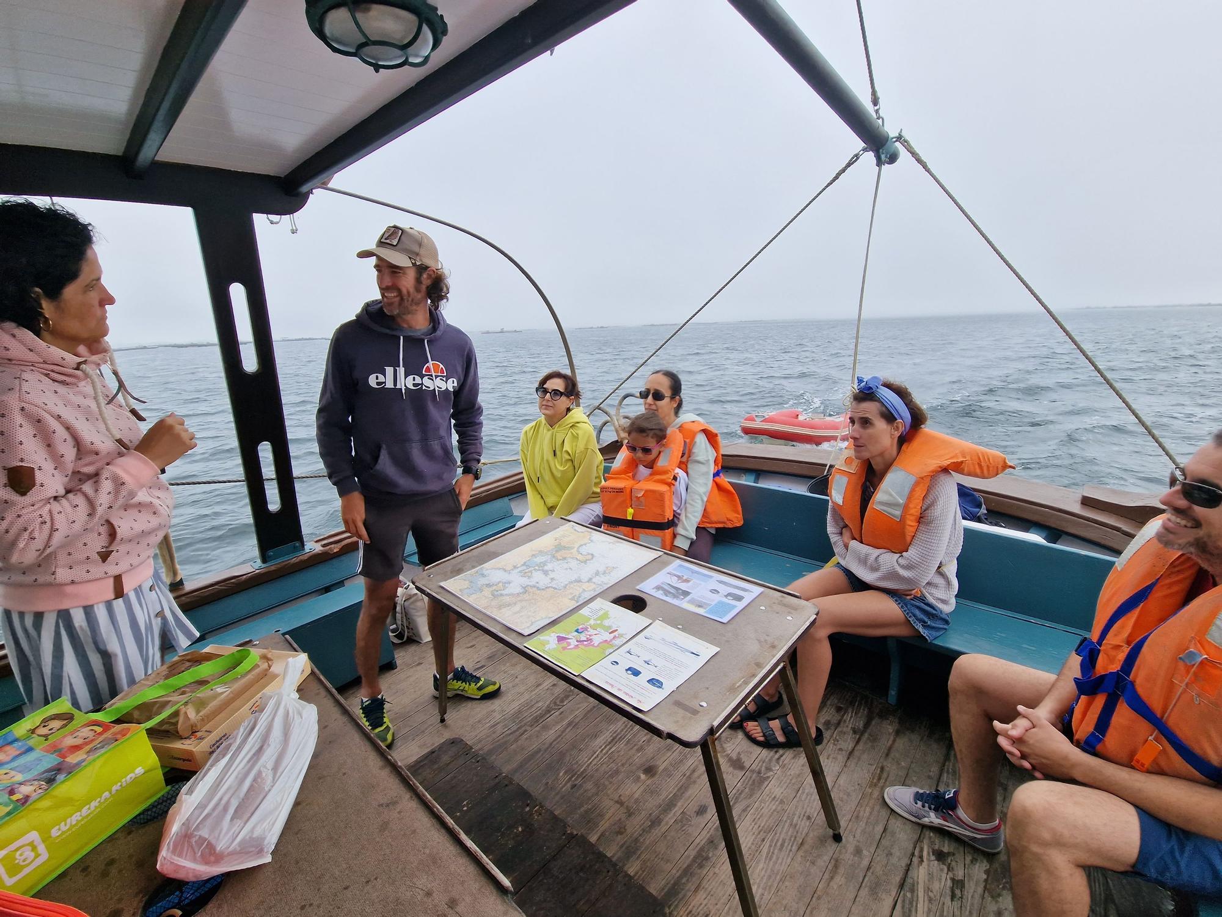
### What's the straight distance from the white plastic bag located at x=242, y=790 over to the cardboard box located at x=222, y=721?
Straight line: 0.132m.

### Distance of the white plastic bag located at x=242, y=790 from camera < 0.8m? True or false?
False.

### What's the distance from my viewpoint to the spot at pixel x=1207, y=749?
Maybe 1.049m.

